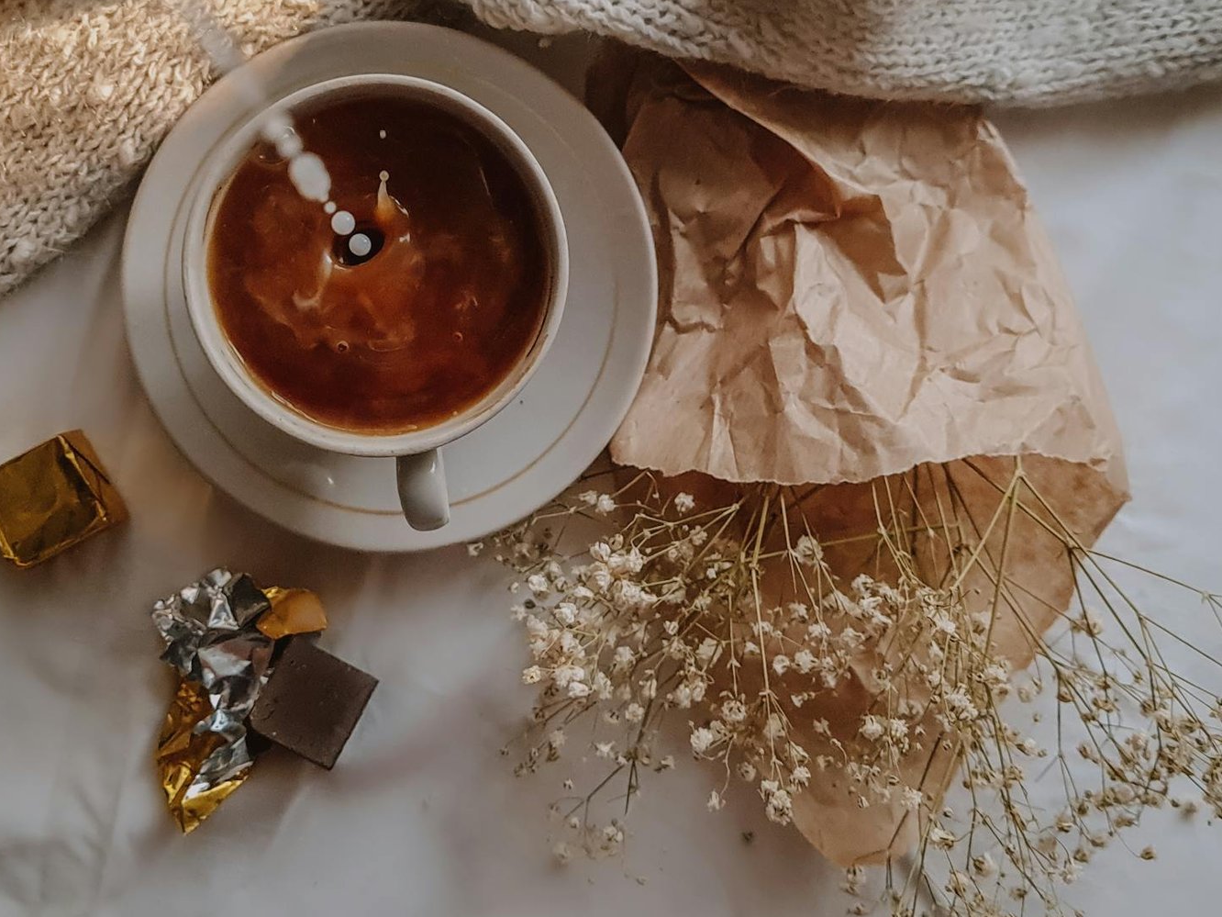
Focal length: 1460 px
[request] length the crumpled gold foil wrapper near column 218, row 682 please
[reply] 0.076 m
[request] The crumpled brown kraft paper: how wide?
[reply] 0.138 m
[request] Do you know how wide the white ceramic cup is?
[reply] 0.097 m
